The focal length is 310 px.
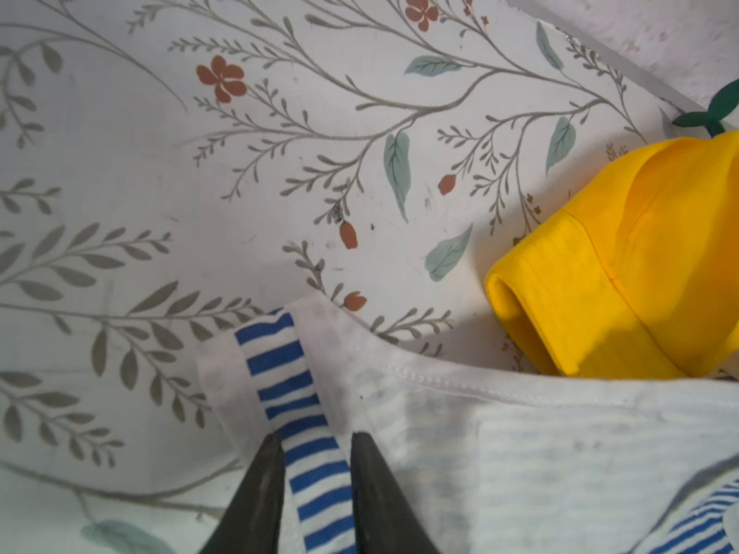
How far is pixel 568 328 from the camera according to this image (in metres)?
0.13

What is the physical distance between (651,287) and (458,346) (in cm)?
9.0

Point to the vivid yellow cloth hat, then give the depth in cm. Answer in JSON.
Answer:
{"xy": [671, 249], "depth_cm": 15.7}

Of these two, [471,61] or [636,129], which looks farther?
[636,129]

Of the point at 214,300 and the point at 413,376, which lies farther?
the point at 413,376

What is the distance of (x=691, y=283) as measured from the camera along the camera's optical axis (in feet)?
0.52

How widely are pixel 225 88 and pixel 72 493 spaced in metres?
0.12

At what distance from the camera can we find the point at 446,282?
13.4 centimetres

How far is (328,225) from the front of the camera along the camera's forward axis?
0.11m

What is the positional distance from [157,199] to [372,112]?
8.4 cm

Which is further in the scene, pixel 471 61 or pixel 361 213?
pixel 471 61

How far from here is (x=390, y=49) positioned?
0.421ft

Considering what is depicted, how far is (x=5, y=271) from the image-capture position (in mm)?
70

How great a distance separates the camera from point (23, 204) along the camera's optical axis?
72 mm

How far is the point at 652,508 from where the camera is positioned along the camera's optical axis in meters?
0.16

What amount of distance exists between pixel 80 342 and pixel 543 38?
231mm

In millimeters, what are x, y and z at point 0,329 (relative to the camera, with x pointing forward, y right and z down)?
(69, -99, 13)

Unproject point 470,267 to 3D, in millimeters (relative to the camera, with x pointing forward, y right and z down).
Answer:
(140, 41, -4)
